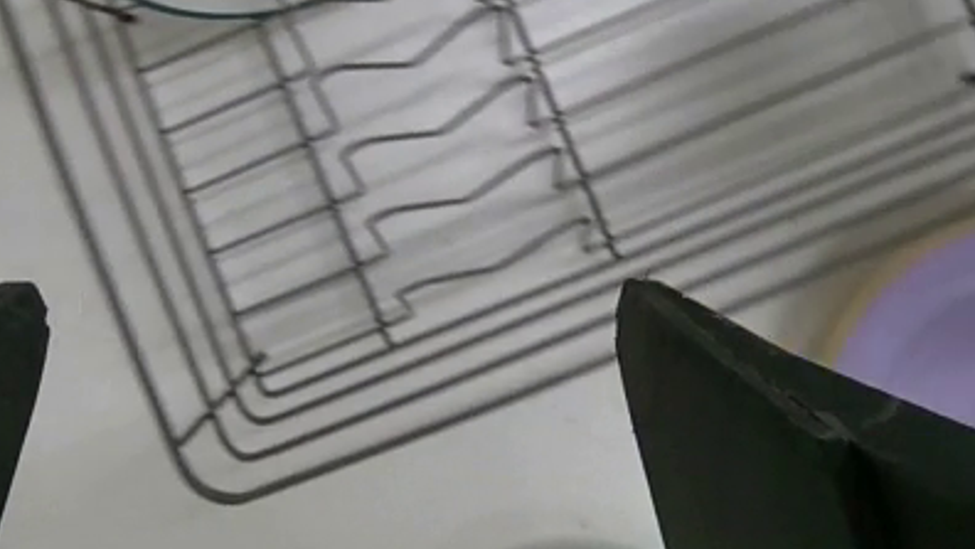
Query: Is it true that the part of the rack seen at (707,70) is anywhere but the left half of the image?
Result: Yes
Query: To shove the rack seen at (707,70) toward the middle of the image, which side of it do you press on, left or right?
Result: Right
